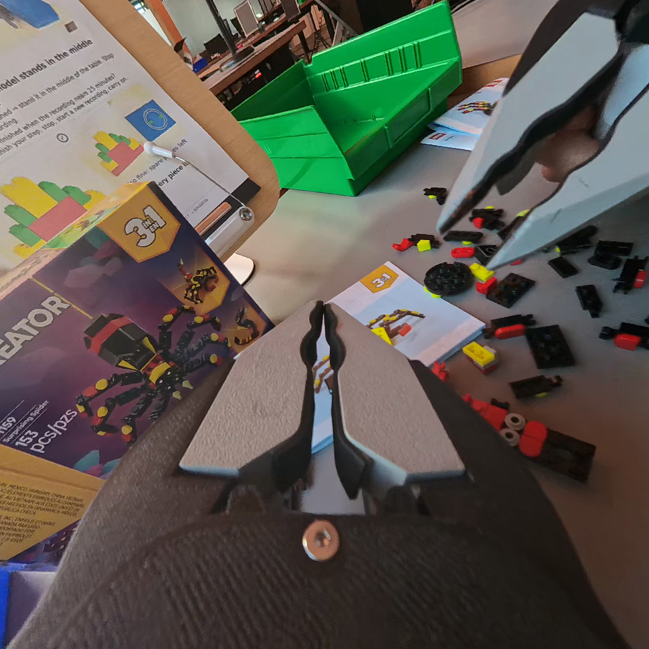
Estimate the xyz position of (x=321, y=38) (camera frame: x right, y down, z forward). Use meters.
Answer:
(-0.048, -4.237, 4.546)

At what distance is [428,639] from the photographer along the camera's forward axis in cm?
3.9

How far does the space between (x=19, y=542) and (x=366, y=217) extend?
34.9cm

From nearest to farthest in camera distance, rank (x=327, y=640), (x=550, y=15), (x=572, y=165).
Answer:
(x=327, y=640)
(x=550, y=15)
(x=572, y=165)

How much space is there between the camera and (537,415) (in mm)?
145

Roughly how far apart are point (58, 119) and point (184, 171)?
0.09 metres

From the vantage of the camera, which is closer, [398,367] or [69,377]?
[398,367]

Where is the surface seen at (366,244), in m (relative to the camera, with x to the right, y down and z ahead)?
(0.041, -0.077, 0.291)

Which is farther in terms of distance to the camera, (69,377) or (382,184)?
(382,184)

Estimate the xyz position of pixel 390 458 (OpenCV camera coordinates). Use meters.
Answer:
(0.015, 0.030, 0.066)

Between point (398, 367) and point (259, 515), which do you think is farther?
point (398, 367)

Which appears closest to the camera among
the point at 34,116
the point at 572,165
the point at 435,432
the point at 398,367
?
the point at 435,432

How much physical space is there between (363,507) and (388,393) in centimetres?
10.0

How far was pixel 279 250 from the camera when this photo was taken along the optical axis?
1.156 feet

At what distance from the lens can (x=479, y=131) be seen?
0.33 meters

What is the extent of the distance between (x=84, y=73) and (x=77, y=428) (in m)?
0.27

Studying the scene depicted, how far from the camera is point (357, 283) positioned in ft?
0.83

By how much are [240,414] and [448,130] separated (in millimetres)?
414

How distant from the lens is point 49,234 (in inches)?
8.59

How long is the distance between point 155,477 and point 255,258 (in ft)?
1.07

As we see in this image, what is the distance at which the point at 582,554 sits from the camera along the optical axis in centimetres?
11.0

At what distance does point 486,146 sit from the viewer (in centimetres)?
13.9

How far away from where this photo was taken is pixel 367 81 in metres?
0.45
